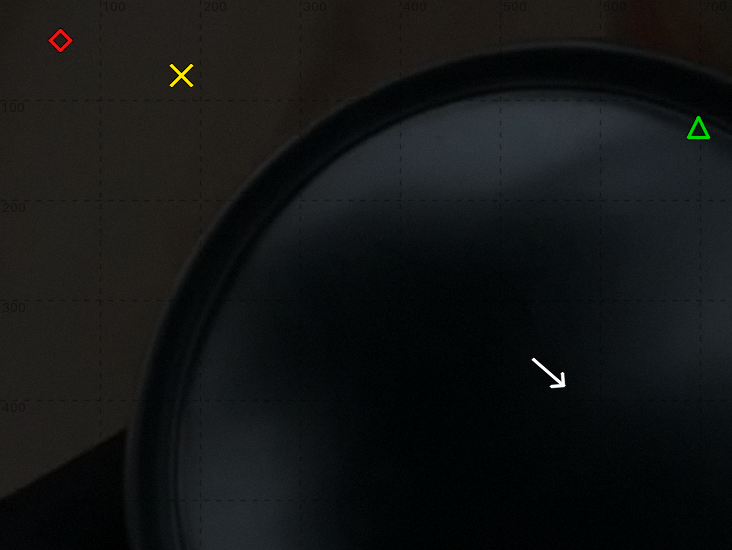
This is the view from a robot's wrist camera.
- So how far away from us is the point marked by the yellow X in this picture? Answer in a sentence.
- From the lens, the point marked by the yellow X is about 7.6 in away.
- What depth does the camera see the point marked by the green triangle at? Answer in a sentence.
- By my estimate, the point marked by the green triangle is 2.6 in from the camera.
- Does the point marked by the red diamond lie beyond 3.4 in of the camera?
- yep
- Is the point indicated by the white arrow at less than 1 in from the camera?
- nope
